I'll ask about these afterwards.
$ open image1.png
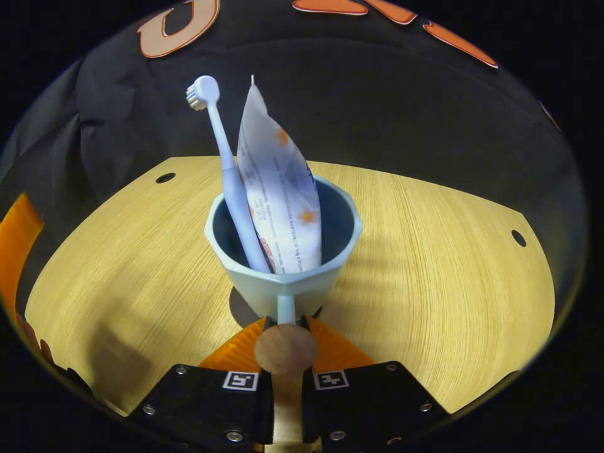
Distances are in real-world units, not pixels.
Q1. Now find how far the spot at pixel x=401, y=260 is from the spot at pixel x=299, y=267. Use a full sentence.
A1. The actual distance between the spot at pixel x=299, y=267 and the spot at pixel x=401, y=260 is close to 19.7 cm.

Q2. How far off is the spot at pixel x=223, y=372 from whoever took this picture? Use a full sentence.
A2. The spot at pixel x=223, y=372 has a depth from the camera of 6.0 cm.

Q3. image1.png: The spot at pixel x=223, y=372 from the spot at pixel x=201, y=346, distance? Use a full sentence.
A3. Measured in 3D, the distance from the spot at pixel x=223, y=372 to the spot at pixel x=201, y=346 is 14.4 cm.

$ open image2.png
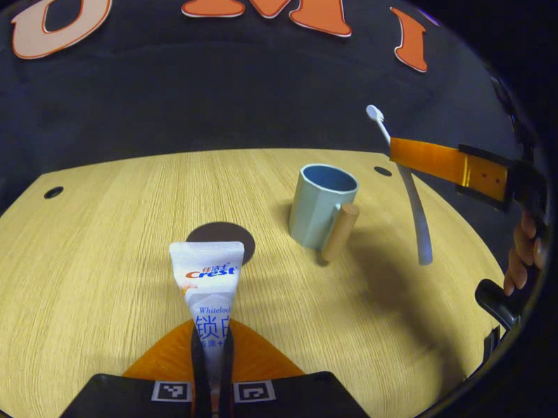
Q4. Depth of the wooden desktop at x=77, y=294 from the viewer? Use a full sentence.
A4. From the viewpoint of this photo, the wooden desktop at x=77, y=294 is 19.3 cm away.

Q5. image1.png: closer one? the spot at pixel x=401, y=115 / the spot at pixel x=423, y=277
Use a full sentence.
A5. The spot at pixel x=401, y=115 and the spot at pixel x=423, y=277 differ in depth, and the closer of them is the spot at pixel x=423, y=277.

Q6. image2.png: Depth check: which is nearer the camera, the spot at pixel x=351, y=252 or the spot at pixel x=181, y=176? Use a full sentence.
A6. Between the spot at pixel x=181, y=176 and the spot at pixel x=351, y=252, the nearer to the camera turns out to be the spot at pixel x=351, y=252.

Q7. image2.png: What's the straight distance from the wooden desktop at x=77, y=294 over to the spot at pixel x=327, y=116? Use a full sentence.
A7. A string stretched from the wooden desktop at x=77, y=294 to the spot at pixel x=327, y=116 would measure 73.2 cm.

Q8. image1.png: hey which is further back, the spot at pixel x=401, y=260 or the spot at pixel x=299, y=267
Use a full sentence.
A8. Looking at the spot at pixel x=401, y=260 and the spot at pixel x=299, y=267, the one further back is the spot at pixel x=401, y=260.

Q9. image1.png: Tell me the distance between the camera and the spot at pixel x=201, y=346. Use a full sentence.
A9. The spot at pixel x=201, y=346 has a depth from the camera of 16.1 cm.

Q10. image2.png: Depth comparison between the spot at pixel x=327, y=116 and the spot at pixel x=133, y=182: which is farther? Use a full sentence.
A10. Of the spot at pixel x=327, y=116 and the spot at pixel x=133, y=182, the camera is farther from the spot at pixel x=327, y=116.

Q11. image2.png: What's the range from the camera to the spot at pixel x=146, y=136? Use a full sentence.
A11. Along the camera's viewing axis, the spot at pixel x=146, y=136 is 46.7 cm out.

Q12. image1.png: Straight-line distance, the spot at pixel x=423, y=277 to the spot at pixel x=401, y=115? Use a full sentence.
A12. The vector from the spot at pixel x=423, y=277 to the spot at pixel x=401, y=115 has a length of 34.3 cm.

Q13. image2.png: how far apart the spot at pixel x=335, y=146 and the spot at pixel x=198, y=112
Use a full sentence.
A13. The real-world distance between the spot at pixel x=335, y=146 and the spot at pixel x=198, y=112 is approximately 42.9 cm.

